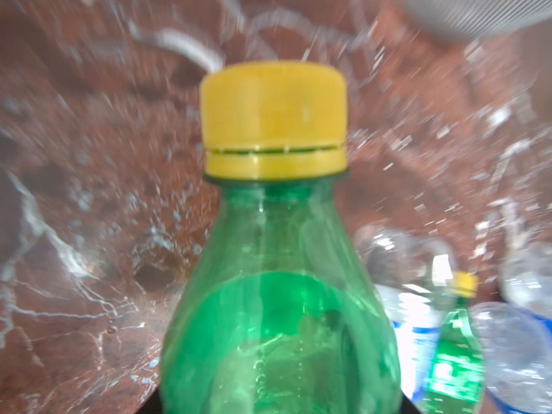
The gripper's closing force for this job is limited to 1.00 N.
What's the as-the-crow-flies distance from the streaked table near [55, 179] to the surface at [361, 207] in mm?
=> 184
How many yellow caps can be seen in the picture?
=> Two caps
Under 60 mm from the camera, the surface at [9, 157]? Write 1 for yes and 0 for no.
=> 0
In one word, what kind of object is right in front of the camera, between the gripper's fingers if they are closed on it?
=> Bottle
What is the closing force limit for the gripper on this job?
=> The closing force limit is 1.00 N.
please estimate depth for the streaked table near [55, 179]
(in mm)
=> 113
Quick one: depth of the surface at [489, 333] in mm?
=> 214
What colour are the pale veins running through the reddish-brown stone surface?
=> The veins are white to light grey.
